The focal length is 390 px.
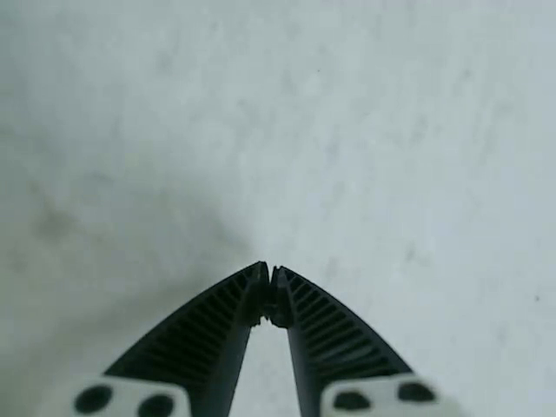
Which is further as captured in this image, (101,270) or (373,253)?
(373,253)

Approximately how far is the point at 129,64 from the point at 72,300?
0.247 feet

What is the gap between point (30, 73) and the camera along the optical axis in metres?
0.12

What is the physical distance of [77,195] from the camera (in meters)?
0.12

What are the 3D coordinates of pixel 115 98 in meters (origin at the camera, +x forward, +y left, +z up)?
(0.123, 0.054, 0.035)

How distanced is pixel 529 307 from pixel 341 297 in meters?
0.12

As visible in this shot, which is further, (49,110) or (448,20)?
(448,20)

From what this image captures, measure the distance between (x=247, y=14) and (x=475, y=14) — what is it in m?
0.12

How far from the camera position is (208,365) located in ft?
0.28

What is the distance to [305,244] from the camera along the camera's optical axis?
0.15 meters

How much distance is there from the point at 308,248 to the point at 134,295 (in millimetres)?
65

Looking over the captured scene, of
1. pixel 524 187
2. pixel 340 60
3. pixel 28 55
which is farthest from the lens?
pixel 524 187

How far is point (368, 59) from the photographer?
0.16m

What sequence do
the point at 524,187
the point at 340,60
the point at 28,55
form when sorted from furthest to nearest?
1. the point at 524,187
2. the point at 340,60
3. the point at 28,55

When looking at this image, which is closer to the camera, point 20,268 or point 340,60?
point 20,268

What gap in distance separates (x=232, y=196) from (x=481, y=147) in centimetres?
12.6

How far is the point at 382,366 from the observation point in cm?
8.6

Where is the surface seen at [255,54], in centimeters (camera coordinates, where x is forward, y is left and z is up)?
(14.2, 1.1, 5.6)

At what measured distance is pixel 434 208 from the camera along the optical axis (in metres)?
0.18

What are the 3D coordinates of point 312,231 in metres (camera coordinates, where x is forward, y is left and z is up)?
(0.153, -0.010, -0.009)

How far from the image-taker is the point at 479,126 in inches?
7.41

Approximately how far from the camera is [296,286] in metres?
0.11

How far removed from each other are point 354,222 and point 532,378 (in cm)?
13.8
